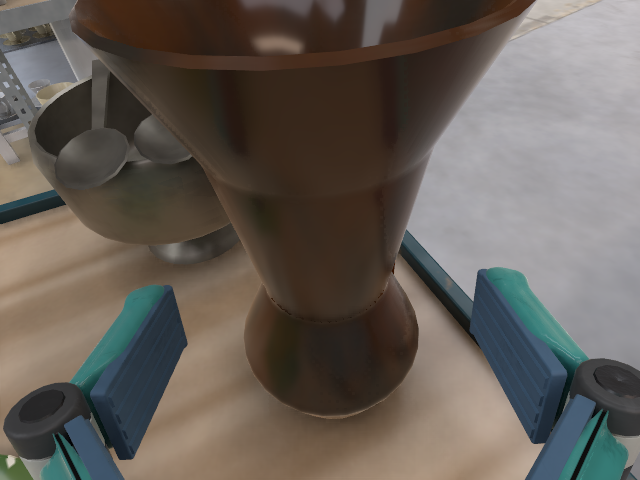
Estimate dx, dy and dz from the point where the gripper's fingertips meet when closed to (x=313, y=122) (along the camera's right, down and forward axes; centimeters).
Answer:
(-0.3, -4.4, -5.9)

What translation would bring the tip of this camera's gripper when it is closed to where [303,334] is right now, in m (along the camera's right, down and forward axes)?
(-0.009, 0.017, 0.034)

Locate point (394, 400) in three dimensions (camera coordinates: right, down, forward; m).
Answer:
(0.041, 0.089, 0.226)

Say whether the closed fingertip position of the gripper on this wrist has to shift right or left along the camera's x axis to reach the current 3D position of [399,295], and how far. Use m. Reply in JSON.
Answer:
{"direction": "right", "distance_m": 0.035}

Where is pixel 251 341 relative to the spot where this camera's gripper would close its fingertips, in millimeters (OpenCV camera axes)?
(-35, 27, 62)

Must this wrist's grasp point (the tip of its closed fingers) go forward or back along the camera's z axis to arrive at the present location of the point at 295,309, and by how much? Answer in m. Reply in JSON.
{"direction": "forward", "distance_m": 0.024}

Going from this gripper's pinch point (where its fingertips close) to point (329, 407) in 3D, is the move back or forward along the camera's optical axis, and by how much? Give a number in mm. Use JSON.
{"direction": "forward", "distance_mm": 47}

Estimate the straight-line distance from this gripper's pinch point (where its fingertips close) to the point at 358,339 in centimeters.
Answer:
4.3

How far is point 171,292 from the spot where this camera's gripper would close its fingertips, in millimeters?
49

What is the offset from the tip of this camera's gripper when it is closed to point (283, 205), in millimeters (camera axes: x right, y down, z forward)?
(-11, -31, -28)

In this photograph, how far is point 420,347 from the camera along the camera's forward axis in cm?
24.8

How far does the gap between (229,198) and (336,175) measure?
0.038m

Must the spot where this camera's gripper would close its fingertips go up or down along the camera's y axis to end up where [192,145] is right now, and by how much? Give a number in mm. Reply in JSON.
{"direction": "up", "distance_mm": 44}

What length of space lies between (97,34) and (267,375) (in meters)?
0.152

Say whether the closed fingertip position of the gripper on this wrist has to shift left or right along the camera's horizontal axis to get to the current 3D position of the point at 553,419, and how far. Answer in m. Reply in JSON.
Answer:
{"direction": "right", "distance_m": 0.053}

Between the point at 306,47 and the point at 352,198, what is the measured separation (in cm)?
7.6

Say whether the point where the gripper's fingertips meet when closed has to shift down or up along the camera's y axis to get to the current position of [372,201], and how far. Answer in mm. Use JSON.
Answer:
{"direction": "up", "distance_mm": 32}

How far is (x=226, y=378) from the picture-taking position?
24.1 centimetres

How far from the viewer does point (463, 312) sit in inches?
9.83

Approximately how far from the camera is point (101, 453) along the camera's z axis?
78 millimetres
